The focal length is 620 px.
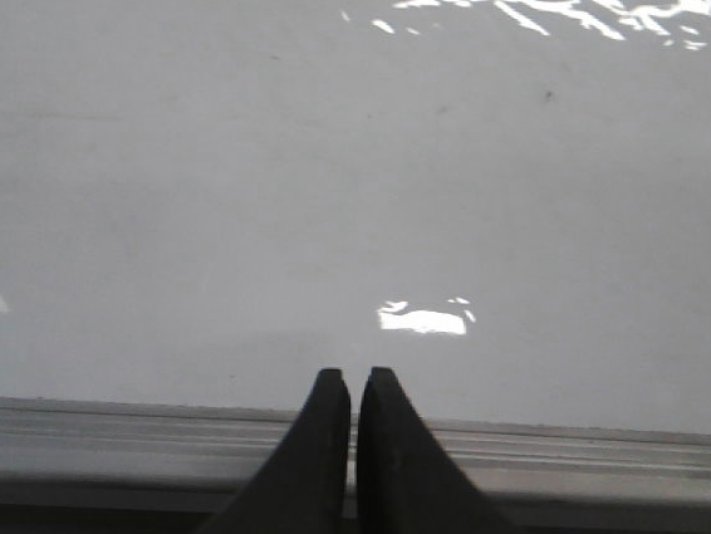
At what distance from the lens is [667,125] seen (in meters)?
0.180

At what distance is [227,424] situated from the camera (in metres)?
0.171

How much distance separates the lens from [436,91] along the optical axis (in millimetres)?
176

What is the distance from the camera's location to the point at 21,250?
0.550 ft

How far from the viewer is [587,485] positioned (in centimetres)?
17.4

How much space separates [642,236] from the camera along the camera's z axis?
17.9 centimetres

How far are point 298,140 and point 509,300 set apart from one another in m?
0.075

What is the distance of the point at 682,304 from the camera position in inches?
7.06

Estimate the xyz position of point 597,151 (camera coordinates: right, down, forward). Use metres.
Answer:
(0.070, -0.033, 0.178)

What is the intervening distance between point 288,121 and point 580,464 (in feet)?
0.414

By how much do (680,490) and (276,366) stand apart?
4.58 inches

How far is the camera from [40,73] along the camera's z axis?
0.554ft

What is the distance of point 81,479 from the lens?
0.159 meters

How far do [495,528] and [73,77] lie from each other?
158 millimetres

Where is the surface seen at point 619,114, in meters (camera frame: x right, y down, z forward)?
(0.077, -0.044, 0.179)

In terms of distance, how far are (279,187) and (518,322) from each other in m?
0.077

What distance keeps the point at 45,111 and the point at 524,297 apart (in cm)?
14.2

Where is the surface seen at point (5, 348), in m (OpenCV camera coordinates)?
(-0.093, 0.021, 0.167)
